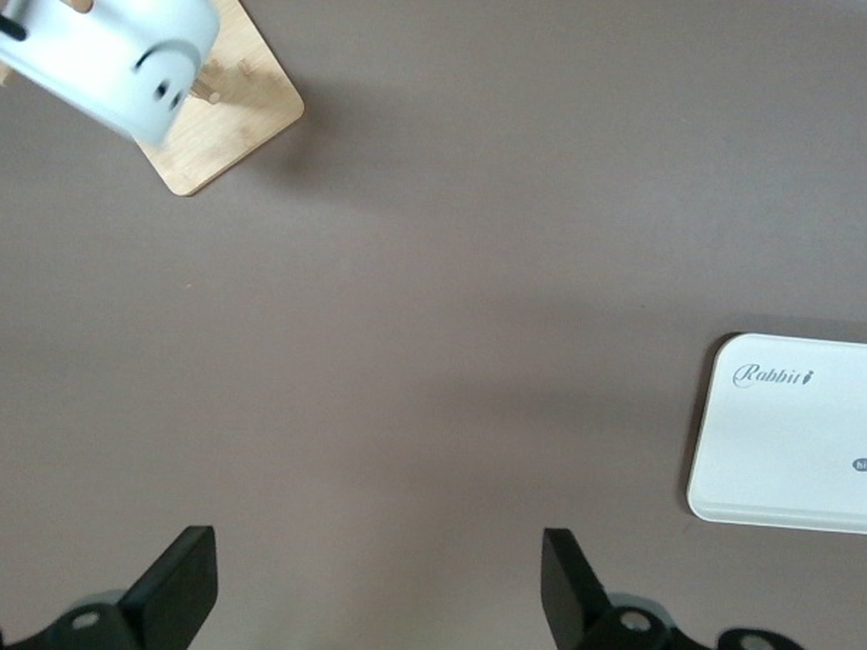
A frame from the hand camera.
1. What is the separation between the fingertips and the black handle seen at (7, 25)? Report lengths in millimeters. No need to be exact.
298 mm.
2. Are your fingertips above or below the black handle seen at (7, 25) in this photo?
Below.
